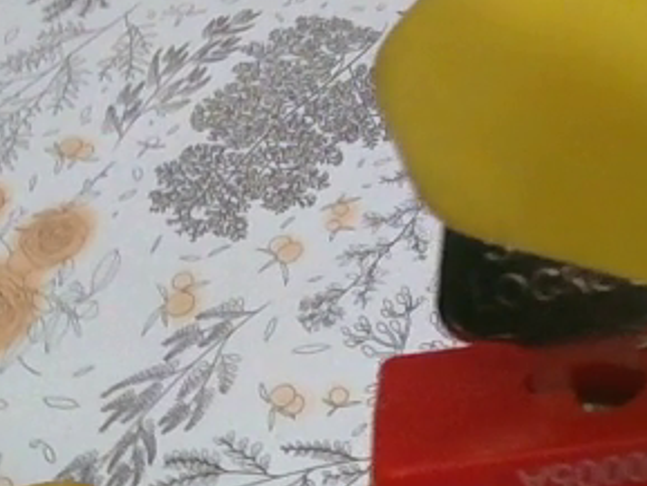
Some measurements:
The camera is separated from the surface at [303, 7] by 47.1cm.
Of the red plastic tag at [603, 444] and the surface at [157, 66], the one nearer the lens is the red plastic tag at [603, 444].
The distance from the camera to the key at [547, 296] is 6.9cm.
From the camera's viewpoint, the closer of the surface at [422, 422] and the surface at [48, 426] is the surface at [422, 422].
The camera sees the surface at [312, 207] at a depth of 38.6cm.
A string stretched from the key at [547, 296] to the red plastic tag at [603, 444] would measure 1.3cm.
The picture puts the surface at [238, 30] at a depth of 46.4cm.
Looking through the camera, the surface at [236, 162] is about 40.6cm away.
